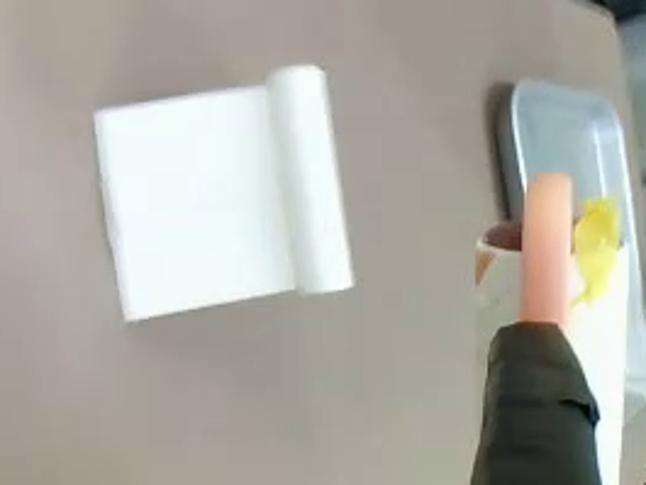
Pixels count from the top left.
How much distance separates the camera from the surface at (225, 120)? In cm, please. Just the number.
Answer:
43.1
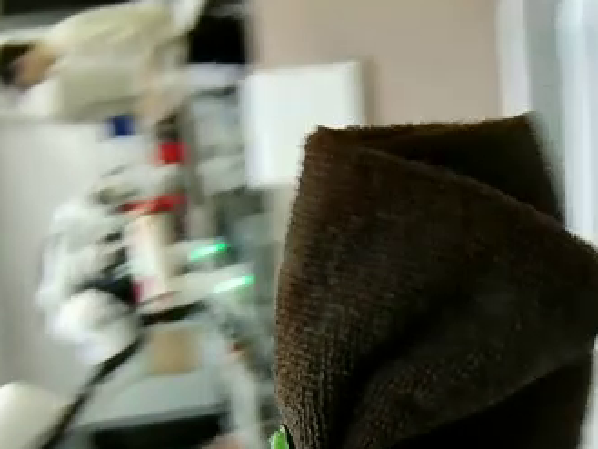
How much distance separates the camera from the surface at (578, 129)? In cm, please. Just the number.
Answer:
29.7
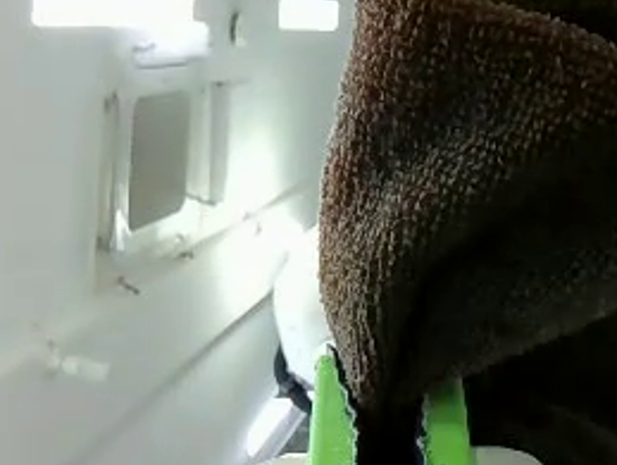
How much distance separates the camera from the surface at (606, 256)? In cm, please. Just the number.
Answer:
12.5
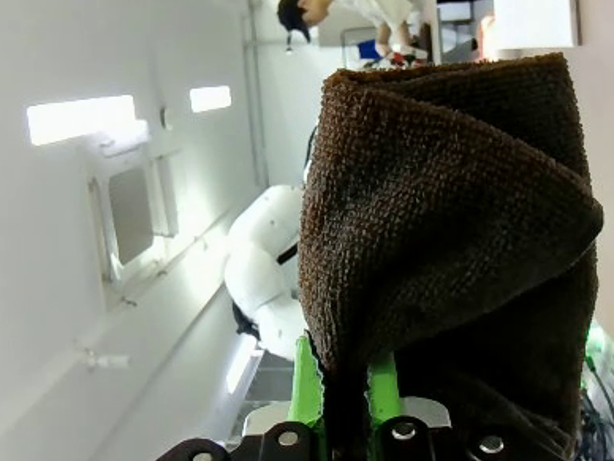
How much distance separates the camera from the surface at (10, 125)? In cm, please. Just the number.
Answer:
227.0
